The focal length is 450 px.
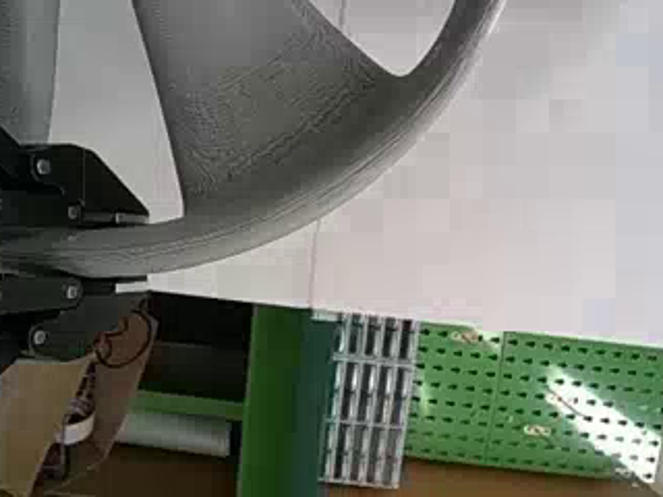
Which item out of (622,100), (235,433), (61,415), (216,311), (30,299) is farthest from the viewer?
(216,311)

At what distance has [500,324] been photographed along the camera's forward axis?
0.35 meters

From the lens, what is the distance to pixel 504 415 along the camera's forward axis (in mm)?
1245

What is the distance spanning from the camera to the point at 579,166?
0.35 meters

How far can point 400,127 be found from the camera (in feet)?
0.42

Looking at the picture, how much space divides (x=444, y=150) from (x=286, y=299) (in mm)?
169

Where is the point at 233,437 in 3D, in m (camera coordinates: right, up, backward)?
(-0.260, -0.499, -1.166)

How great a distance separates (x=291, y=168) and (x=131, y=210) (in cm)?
5.2

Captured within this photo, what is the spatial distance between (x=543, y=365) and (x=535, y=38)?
1.10 metres

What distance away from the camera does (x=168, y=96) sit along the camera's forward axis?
0.14m

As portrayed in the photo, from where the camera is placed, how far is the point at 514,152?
13.60 inches

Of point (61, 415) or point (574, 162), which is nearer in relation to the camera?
point (574, 162)

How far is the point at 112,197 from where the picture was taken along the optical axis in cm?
13.2

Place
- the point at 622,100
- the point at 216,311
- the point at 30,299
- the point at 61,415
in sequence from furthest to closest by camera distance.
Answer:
1. the point at 216,311
2. the point at 61,415
3. the point at 622,100
4. the point at 30,299

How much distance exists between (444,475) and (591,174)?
1.11 m

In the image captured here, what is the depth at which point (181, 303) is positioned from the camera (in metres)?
1.30

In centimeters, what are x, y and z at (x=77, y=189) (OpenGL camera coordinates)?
(-6.9, 1.6, -12.1)

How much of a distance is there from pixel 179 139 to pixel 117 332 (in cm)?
78.9

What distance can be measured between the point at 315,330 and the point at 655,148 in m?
0.30

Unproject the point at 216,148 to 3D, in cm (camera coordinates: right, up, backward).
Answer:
(-3.6, 3.2, -14.1)

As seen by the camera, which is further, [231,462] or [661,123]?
[231,462]

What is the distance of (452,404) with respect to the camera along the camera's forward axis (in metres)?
1.25

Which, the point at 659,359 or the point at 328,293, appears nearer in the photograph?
the point at 328,293
